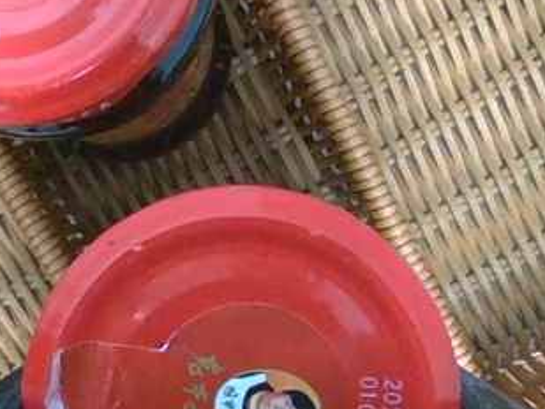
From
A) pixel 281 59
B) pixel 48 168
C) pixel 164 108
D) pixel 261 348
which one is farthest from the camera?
pixel 48 168

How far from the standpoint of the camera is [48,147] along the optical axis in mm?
249

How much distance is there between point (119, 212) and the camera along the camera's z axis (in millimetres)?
255

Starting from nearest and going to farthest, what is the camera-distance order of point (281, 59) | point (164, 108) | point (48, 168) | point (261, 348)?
point (261, 348), point (164, 108), point (281, 59), point (48, 168)

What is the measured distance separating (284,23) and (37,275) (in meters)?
0.121

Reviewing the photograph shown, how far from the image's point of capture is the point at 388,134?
0.259 meters

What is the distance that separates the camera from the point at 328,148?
0.770ft

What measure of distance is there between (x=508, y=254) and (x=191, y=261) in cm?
17.7

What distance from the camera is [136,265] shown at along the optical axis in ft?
0.359

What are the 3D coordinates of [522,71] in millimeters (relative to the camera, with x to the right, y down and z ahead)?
(83, -44, 261)

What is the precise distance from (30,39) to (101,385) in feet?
0.180

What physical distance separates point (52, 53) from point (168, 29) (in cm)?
1.9

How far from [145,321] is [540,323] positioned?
0.626 feet

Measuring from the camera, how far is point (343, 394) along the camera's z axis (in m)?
0.108

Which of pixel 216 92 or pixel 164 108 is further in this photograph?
pixel 216 92

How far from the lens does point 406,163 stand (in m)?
0.261

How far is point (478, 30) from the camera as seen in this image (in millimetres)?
260

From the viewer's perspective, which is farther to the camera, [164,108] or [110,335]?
[164,108]

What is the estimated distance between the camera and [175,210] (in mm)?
110

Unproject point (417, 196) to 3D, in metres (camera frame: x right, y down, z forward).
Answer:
(0.048, -0.002, 0.260)

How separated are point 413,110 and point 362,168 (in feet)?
0.208

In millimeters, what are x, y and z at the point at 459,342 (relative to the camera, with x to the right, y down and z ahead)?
(57, 43, 234)

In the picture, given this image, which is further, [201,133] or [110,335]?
[201,133]
